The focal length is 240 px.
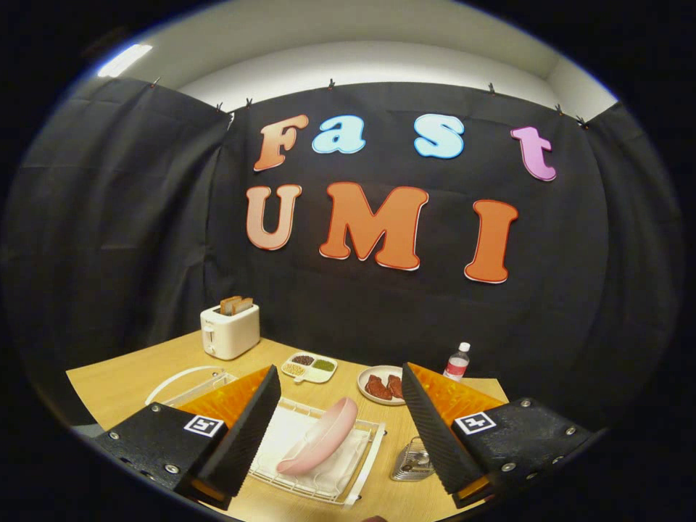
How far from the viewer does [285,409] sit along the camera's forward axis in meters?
0.414

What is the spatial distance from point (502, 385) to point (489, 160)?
2.912 ft

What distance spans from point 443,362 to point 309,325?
19.88 inches

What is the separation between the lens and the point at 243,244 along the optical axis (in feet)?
3.186

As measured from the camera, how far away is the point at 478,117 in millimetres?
618

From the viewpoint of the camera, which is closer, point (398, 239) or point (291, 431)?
point (291, 431)

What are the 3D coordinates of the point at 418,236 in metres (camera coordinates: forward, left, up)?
(0.714, -0.220, 0.088)

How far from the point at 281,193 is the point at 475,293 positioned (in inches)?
32.25

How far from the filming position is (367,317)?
772 millimetres

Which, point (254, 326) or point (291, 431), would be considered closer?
point (291, 431)

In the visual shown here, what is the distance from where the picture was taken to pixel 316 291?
83.9 cm

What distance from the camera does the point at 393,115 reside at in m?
0.735

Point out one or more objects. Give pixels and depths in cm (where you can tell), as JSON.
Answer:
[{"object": "small metal wire basket", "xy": [412, 462]}, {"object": "curved handle", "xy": [175, 378]}, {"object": "round white plate", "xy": [362, 381], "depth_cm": 58.2}, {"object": "white toaster", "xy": [229, 330], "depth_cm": 59.8}, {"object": "white wire dish rack", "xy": [369, 457]}, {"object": "light wooden table", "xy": [115, 384]}]

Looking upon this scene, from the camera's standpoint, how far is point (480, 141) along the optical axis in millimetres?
626

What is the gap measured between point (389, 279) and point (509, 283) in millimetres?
392

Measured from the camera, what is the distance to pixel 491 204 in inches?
24.75

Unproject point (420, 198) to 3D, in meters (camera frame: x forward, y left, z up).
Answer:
(0.709, -0.232, 0.230)

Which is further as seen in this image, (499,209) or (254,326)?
(254,326)
